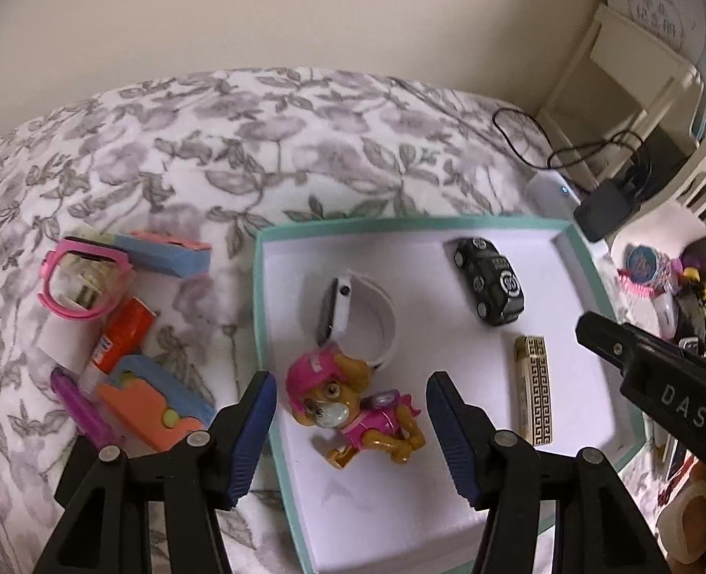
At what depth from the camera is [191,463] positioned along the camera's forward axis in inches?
2.37

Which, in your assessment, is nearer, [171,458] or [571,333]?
[171,458]

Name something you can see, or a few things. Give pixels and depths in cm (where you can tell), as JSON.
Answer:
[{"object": "grey-flowered bedspread", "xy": [298, 139], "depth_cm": 27.6}, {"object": "white smartwatch", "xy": [355, 318]}, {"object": "blue-and-pink block", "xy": [165, 252], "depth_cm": 16.7}, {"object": "red-and-white tube", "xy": [116, 337], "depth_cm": 15.2}, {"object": "purple stick", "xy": [80, 406]}, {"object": "orange-and-blue toy", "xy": [155, 406], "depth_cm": 14.0}]

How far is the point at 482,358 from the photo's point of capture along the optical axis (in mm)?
206

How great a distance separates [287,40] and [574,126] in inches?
22.19

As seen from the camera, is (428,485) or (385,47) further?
(385,47)

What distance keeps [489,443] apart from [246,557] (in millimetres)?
160

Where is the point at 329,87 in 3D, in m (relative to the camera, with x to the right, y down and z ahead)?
(-0.029, -0.249, 0.336)

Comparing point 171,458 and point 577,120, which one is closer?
point 171,458

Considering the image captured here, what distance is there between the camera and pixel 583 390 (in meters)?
0.208

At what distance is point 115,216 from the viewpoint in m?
0.208

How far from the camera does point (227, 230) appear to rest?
0.718 feet

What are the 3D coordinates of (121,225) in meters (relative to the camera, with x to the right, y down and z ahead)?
(-0.190, -0.052, 0.206)

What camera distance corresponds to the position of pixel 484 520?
0.502 feet

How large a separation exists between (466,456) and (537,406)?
0.149 metres

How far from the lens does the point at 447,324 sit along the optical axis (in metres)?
0.213

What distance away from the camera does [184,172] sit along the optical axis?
0.237 metres

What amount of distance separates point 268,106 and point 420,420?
0.335 m
